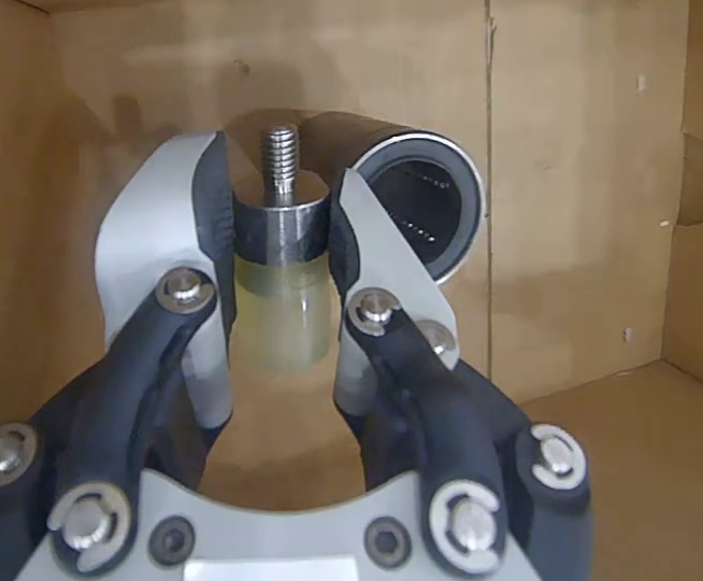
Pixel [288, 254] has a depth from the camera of 11.6 cm.
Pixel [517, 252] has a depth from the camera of 27.6 cm.
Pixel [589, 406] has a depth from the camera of 30.7 cm.
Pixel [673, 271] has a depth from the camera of 31.4 cm.
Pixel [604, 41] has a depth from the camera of 24.1 cm.
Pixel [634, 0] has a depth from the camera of 23.7 cm.
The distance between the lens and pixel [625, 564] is 22.4 cm.
